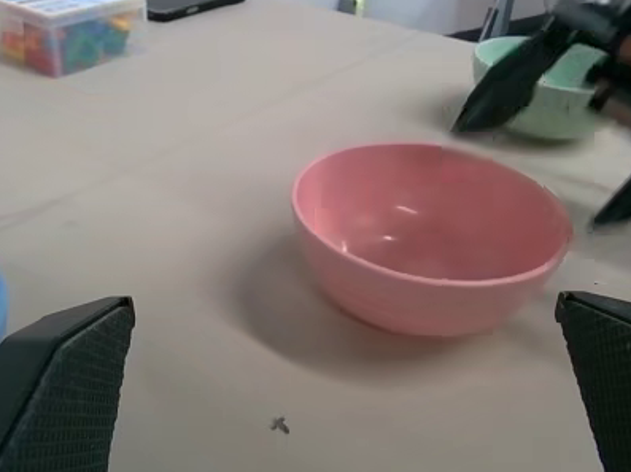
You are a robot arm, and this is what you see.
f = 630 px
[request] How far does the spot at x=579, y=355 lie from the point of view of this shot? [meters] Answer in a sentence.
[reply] That's 0.099 m.
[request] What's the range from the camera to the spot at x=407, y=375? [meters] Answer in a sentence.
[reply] I'd say 0.283 m.
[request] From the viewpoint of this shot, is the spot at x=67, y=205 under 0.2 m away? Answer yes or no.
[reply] No
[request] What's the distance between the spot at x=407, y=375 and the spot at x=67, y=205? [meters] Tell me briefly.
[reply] 0.239 m or so.
